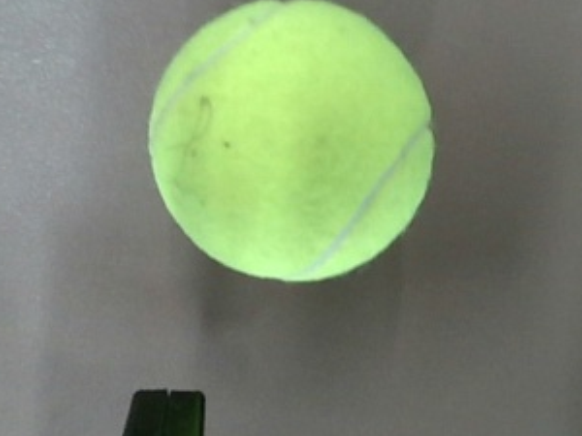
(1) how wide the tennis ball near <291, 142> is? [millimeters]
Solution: about 61 millimeters
